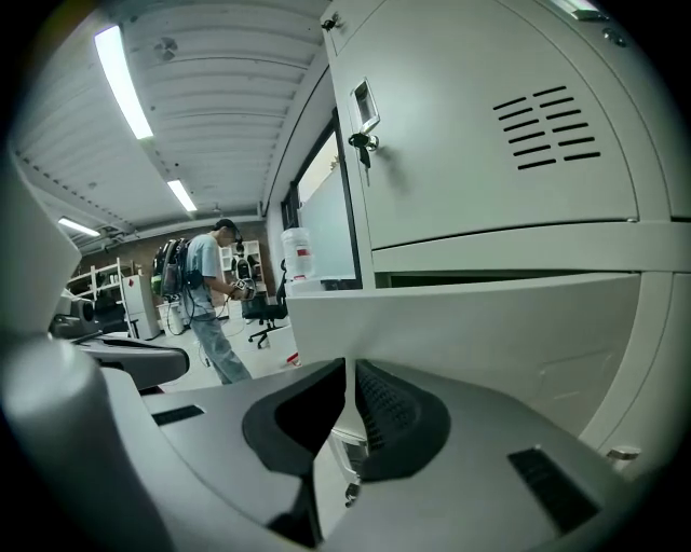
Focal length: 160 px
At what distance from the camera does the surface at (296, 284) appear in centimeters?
134.3 cm
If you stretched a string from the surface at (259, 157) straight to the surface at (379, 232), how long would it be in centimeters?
304.1 cm
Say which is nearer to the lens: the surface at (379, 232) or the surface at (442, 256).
the surface at (442, 256)
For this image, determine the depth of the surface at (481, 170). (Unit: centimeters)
9.4 cm
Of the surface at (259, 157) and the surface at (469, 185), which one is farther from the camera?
the surface at (259, 157)
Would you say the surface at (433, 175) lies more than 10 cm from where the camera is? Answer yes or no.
yes
